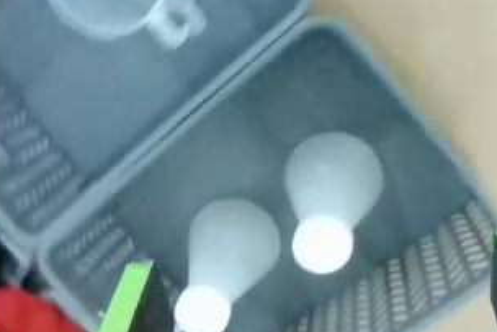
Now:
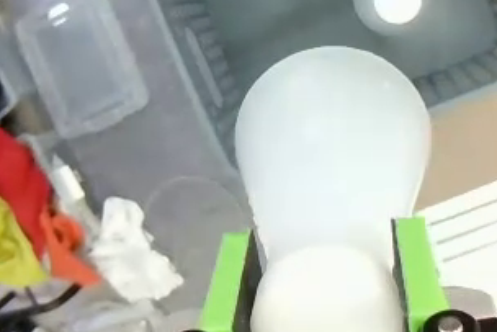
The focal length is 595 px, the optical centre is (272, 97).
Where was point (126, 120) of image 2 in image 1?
hidden
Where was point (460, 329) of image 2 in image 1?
on the gripper
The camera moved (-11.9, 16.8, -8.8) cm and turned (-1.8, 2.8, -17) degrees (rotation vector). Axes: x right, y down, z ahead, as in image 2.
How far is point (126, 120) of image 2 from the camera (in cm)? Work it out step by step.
Match in image 1: hidden, so can't triangulate
Depth by eye ≈ 164.1 cm
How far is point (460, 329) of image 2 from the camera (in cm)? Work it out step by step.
Match in image 1: it moves with the camera, so can't triangulate
Depth by eye ≈ 10.2 cm
